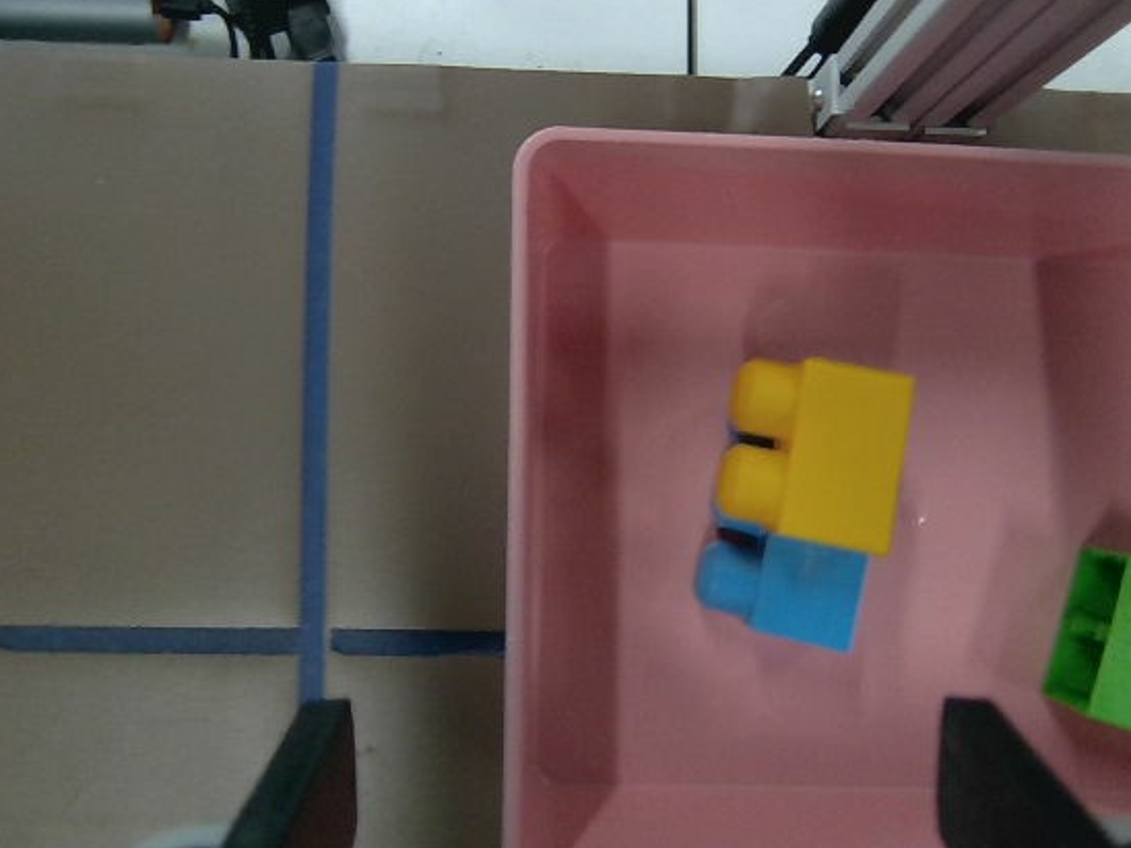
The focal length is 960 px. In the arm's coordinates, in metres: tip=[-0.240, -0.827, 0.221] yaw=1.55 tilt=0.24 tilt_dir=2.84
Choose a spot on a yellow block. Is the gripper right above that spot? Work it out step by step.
Yellow block: pixel (824, 487)
Where the gripper would land: (580, 584)
Gap right in the picture ~ 0.077 m
Gap up in the picture ~ 0.036 m
Picture right, in the arm's axes = (cos(yaw), sin(yaw)) = (cos(1.55), sin(1.55)) = (0.021, 1.000)
Picture up, in the arm's axes = (-sin(yaw), cos(yaw)) = (-1.000, 0.021)
Move = gap right * picture right + gap up * picture up = 0.077 * (0.021, 1.000) + 0.036 * (-1.000, 0.021) = (-0.034, 0.078) m
New position = tip + move = (-0.240, -0.827) + (-0.034, 0.078) = (-0.274, -0.749) m
Length of the move = sqrt((-0.034)**2 + 0.078**2) = 0.085 m
Lined up (within 0.02 m)? 0.085 >= 0.02, so no
